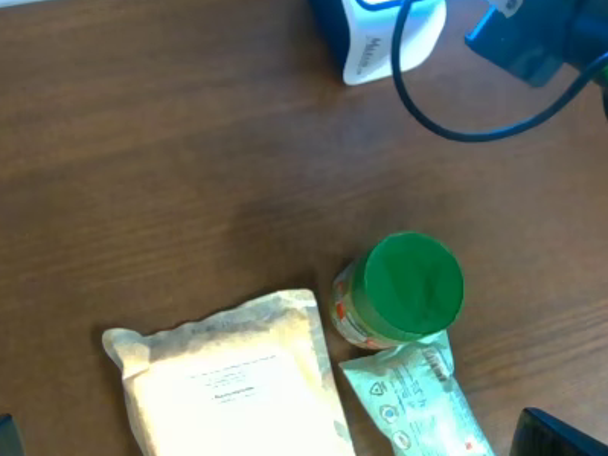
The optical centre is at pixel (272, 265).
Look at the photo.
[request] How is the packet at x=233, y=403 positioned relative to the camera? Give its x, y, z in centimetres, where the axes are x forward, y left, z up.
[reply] [32.5, 2.4, -9.1]
